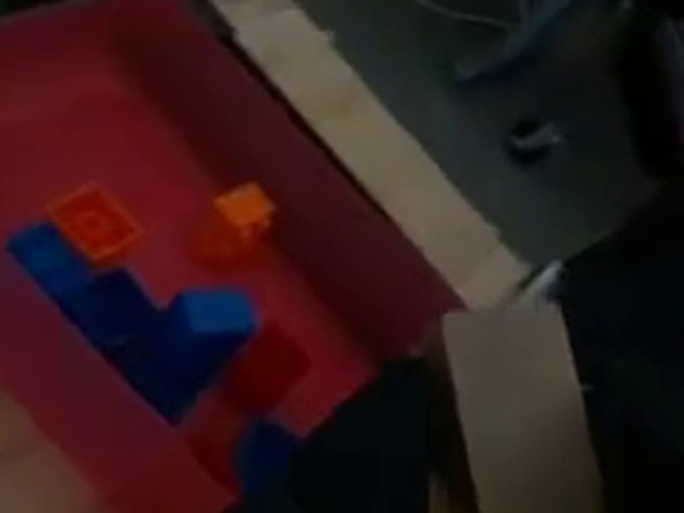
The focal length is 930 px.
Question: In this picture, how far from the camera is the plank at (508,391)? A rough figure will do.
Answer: 10 cm

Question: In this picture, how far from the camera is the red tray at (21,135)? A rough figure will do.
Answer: 46 cm

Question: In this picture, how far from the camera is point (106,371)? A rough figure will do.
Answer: 34 cm

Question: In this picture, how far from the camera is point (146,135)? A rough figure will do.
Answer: 51 cm

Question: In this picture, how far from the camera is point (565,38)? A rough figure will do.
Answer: 326 cm

